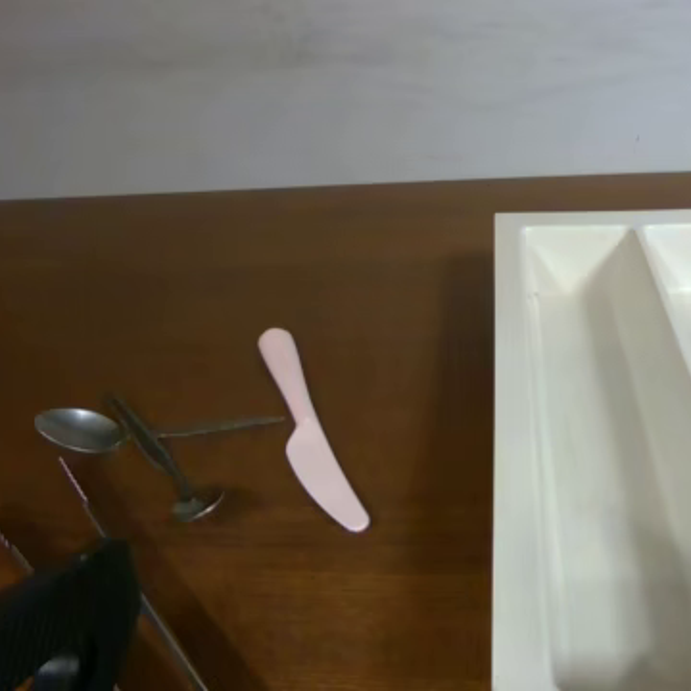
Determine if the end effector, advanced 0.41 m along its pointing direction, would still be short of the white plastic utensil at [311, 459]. No.
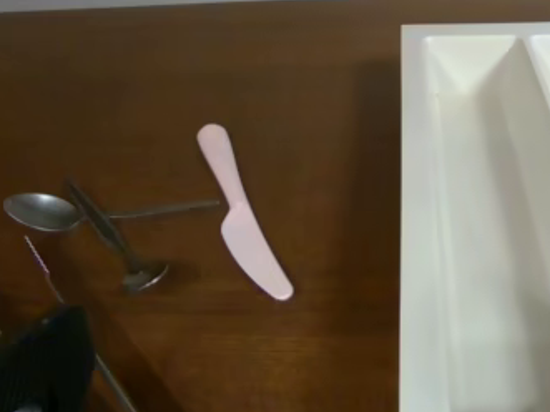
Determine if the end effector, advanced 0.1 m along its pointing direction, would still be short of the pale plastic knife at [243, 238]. Yes.
